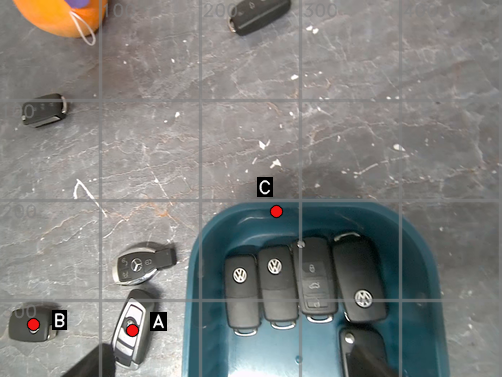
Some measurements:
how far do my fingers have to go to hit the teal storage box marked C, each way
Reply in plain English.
It needs 3.0cm to the right, 0.9cm up and 10.4cm forward.
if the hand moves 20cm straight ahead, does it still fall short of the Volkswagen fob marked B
No
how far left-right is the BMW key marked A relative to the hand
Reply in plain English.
About 10.6cm to the left, I think.
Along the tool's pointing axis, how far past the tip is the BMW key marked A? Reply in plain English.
Approx. 10.9cm.
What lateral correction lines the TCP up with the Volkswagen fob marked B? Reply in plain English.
Maybe 23.7cm to the left.
